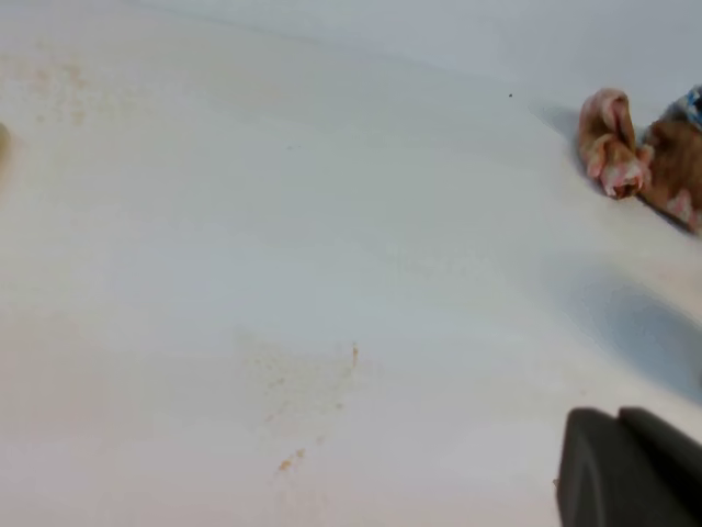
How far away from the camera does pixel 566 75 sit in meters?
0.534

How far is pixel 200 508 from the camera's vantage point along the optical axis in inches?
9.19

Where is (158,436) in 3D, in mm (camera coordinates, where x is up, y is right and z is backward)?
(-57, -68, -251)

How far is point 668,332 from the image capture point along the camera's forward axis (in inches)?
14.23

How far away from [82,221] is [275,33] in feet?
0.907

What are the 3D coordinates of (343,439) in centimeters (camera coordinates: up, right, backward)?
(-6.3, 0.2, -27.0)

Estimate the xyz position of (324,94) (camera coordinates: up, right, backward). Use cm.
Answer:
(13.5, -1.1, -48.0)

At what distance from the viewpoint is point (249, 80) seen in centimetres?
47.3

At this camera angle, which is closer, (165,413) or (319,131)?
(165,413)

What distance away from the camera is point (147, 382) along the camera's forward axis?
0.874 ft

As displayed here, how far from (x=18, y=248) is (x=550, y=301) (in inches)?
10.42

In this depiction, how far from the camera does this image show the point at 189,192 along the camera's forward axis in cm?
36.3

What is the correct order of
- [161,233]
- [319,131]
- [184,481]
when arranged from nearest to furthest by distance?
[184,481], [161,233], [319,131]

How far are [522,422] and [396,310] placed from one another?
0.261 ft

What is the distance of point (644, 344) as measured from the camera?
349 mm

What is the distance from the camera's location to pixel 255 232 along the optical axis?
0.351 m

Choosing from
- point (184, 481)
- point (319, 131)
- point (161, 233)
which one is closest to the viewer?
point (184, 481)

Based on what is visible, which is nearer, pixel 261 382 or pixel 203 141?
pixel 261 382

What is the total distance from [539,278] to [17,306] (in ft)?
0.860

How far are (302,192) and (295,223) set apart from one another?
0.030 m

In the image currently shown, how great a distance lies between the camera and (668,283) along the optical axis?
39.4cm

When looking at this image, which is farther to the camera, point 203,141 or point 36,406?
point 203,141

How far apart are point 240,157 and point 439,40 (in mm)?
214
